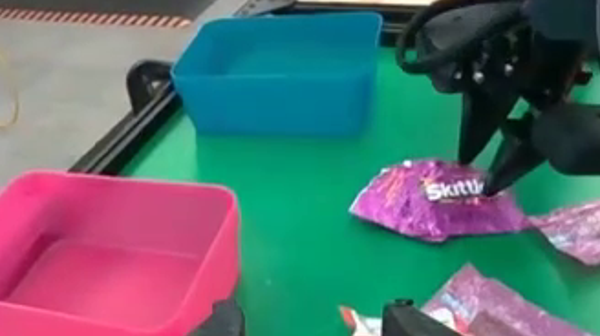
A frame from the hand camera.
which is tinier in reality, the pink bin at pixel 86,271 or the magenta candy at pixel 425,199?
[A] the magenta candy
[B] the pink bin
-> A
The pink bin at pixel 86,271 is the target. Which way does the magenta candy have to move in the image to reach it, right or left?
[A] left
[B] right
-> A
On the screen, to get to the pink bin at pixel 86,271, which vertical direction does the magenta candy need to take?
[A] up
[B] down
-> B
